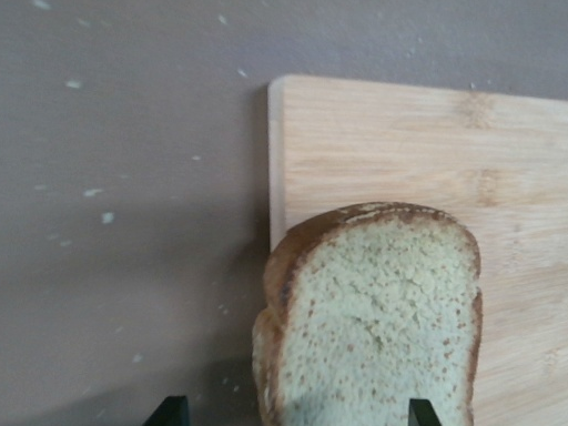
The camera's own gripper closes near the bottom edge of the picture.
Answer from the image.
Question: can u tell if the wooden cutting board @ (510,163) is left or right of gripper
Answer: right

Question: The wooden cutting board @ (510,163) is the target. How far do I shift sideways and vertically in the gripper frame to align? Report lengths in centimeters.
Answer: right 10.5; up 10.1

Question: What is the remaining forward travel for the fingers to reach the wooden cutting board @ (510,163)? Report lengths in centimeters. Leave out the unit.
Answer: 6.8

